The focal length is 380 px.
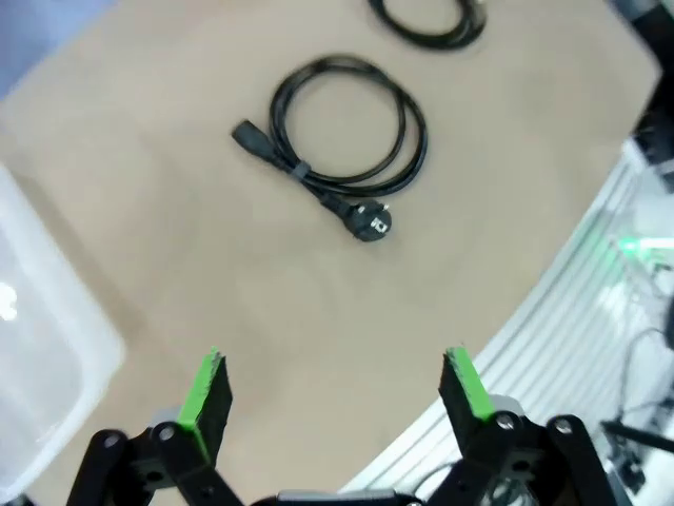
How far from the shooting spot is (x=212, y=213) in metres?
0.342

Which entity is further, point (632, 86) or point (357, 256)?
point (632, 86)

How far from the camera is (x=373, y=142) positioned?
0.371m

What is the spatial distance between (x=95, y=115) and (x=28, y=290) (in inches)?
7.71

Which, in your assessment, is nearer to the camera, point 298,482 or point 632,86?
point 298,482

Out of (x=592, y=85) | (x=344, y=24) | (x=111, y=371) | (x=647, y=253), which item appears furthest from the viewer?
(x=647, y=253)

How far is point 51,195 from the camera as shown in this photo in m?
0.317

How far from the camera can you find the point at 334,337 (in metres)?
0.350

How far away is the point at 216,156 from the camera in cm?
34.7

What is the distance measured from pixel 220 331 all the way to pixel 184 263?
0.071 m

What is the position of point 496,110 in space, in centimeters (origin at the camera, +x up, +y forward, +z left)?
(17.6, 39.8, -19.0)

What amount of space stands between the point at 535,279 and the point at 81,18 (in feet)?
2.082

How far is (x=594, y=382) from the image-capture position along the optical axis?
1.842 feet

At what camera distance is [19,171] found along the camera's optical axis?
31.1 cm

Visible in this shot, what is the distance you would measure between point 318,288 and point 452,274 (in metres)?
0.135

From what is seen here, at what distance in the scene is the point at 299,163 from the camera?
0.341 m

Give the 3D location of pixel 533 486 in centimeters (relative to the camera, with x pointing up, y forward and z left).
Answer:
(-6.6, 8.7, -5.8)

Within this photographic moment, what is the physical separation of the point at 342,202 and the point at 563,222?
10.67 inches

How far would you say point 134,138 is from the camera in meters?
0.335

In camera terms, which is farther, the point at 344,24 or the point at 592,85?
the point at 592,85

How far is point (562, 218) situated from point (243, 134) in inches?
14.53

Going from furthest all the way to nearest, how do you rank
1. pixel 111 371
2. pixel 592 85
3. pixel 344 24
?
pixel 592 85, pixel 344 24, pixel 111 371

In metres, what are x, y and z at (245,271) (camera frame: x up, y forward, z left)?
(-0.010, 0.343, 0.081)
